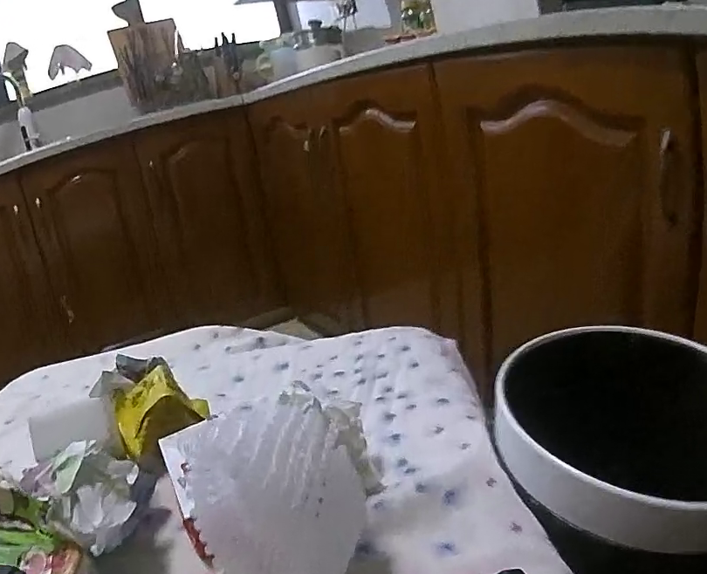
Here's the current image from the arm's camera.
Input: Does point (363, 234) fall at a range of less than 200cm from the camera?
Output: yes
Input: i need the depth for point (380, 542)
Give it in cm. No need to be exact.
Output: 25cm
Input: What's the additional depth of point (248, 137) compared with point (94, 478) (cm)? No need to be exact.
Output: 142cm
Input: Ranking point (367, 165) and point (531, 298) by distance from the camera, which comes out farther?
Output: point (367, 165)
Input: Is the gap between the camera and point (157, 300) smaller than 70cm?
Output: no
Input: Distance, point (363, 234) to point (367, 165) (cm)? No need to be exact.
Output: 18cm
